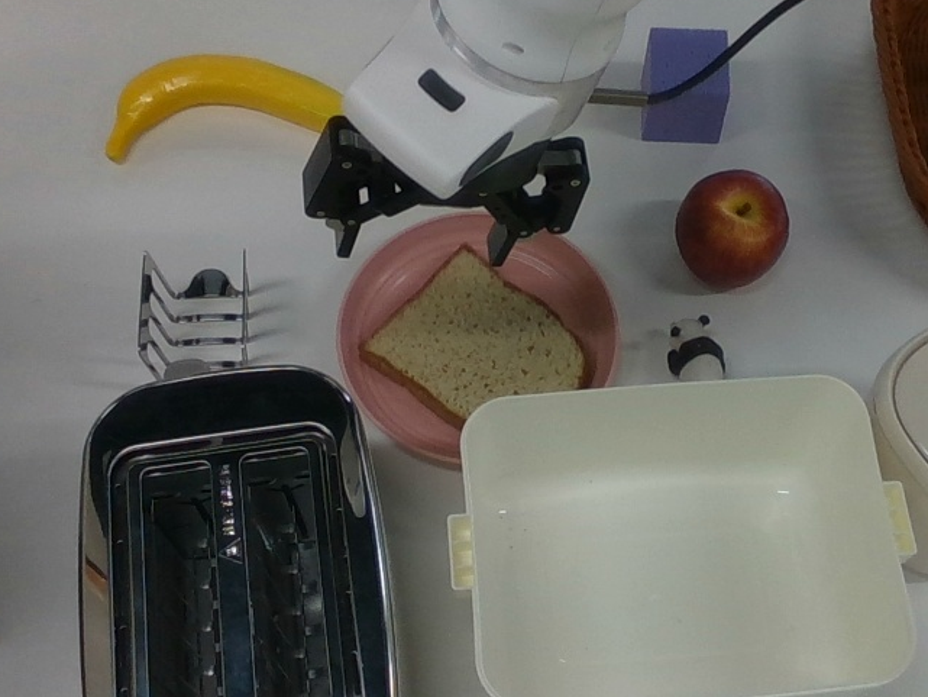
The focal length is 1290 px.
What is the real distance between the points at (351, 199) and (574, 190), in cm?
12.1
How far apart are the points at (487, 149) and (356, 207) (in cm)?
15.4
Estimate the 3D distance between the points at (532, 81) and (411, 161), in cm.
6.3
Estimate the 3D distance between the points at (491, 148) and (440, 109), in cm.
2.8
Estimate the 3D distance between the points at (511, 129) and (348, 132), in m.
0.121
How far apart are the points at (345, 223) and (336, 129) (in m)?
0.073
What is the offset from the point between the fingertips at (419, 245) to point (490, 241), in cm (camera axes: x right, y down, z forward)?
4.1, -0.4, 1.3
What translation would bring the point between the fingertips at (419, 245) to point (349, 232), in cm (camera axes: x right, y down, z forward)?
-3.5, -0.3, -4.3
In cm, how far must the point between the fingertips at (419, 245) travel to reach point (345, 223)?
5.8
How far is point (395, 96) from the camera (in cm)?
55.6
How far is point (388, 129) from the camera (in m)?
0.555
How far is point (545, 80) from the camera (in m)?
0.560
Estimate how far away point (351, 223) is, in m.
0.709
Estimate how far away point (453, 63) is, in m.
0.561
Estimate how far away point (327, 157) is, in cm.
66.4
